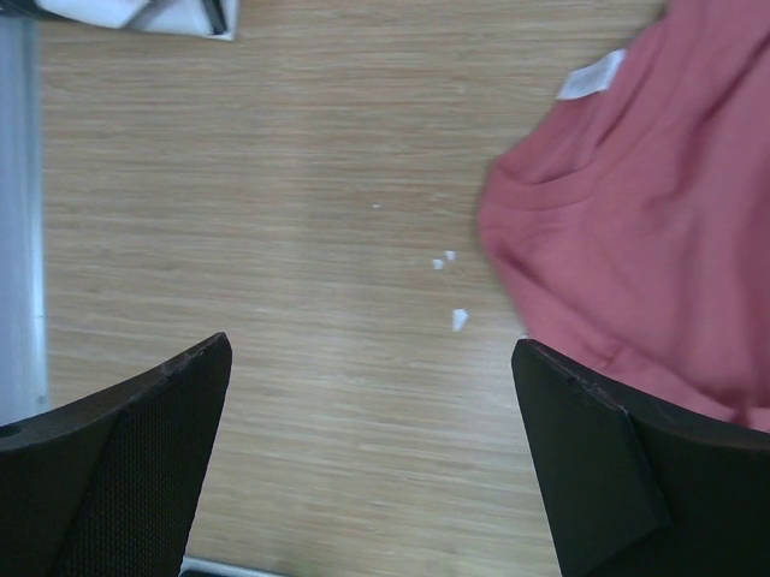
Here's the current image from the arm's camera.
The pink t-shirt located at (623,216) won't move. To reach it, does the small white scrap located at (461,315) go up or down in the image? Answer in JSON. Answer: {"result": "up"}
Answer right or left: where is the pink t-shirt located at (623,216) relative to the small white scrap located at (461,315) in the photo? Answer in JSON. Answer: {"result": "right"}
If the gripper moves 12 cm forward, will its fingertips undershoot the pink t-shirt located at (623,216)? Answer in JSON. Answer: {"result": true}
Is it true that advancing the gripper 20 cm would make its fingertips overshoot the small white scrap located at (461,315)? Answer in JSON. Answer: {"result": true}
